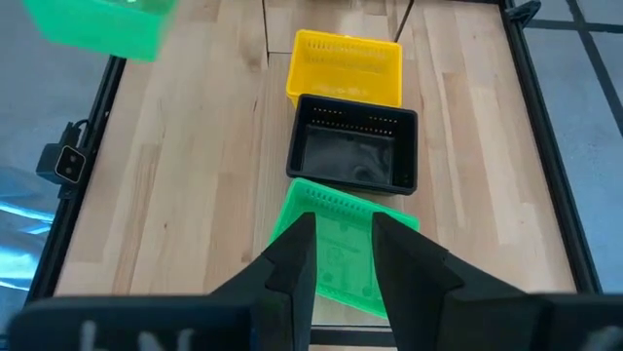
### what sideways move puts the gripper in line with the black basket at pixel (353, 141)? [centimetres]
5.0cm right

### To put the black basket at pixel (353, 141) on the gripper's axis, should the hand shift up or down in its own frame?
down

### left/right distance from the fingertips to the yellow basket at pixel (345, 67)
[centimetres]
4.1cm right

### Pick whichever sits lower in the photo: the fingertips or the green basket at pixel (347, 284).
the green basket at pixel (347, 284)

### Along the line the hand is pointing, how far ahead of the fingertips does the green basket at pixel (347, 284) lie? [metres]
0.227m

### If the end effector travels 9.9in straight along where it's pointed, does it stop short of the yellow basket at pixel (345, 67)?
yes

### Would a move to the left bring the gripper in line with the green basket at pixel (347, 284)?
no

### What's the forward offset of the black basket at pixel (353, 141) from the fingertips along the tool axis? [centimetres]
34.2cm

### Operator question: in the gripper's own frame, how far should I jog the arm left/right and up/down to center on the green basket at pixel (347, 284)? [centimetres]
3.4cm right, then 21.7cm down

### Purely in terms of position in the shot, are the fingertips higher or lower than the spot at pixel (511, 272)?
higher

